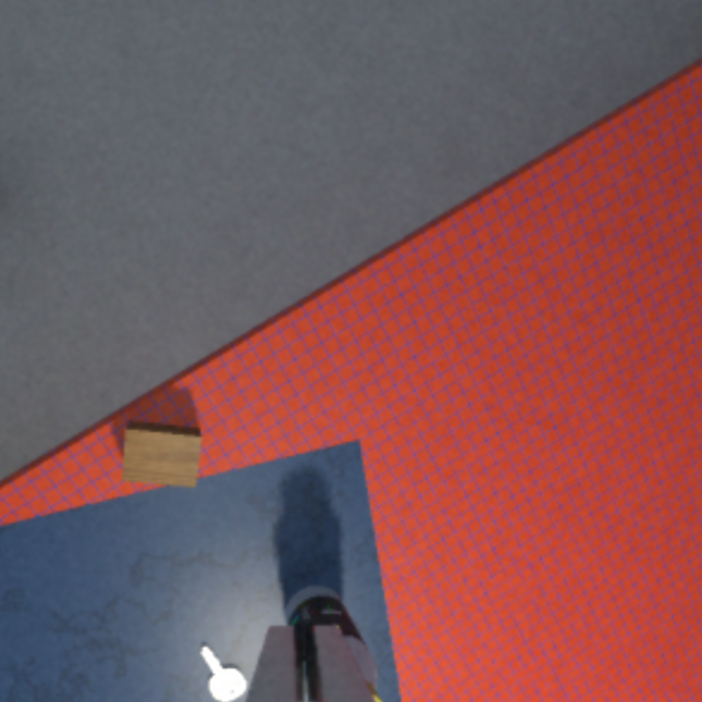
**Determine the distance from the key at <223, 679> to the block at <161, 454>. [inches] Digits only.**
7.3

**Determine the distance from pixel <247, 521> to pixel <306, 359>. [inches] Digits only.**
4.7

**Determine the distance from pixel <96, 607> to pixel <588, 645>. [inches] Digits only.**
15.9

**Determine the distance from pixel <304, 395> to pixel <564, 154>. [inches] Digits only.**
9.2

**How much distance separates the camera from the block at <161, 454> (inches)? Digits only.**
12.8

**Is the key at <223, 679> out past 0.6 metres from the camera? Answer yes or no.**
no

